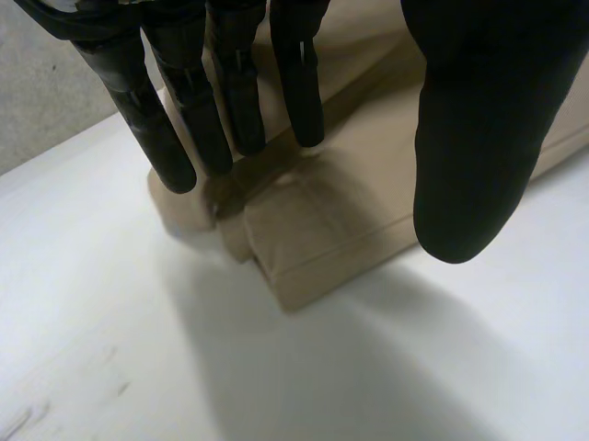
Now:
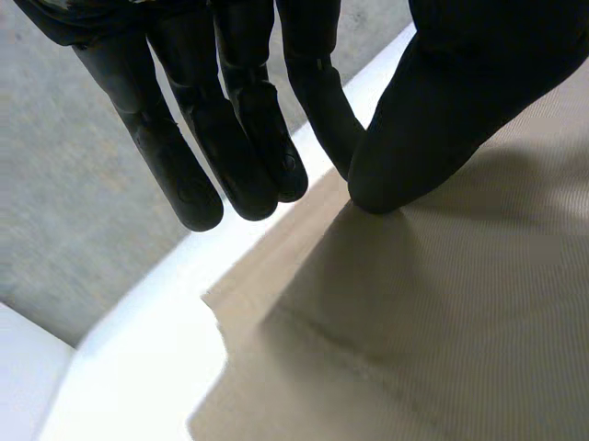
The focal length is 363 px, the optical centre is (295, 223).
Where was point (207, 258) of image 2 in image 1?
[65, 171]
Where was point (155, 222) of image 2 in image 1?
[10, 125]
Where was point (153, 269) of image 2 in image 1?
[0, 176]
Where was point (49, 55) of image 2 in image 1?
out of view
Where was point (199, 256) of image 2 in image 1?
[57, 169]
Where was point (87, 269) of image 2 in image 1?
out of view
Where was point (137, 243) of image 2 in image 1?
out of view
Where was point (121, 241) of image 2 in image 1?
out of view
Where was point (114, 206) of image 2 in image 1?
out of view
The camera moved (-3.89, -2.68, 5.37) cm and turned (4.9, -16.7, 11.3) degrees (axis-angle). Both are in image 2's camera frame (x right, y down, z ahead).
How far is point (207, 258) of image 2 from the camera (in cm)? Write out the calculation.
Match in image 1: (65, 171)
Lens distortion: small
Without the rotation = (65, 171) rotated by (-4.9, 16.7, -11.3) degrees = (191, 237)
Disparity in y = 237 - 258 = -21 px
Pixels from centre = 237 - 223 = 14 px
Depth = (focal length · move down - pixels from centre · move ahead) / disparity = (363 · (-2.68) - 14 · 5.37) / (-21) = (-972.84 - 75.18) / (-21) = -1048.02 / (-21) = 49.9 cm
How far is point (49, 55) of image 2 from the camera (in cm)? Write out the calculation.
Match in image 1: out of view, so can't triangulate
Estimated depth ≈ 52.6 cm
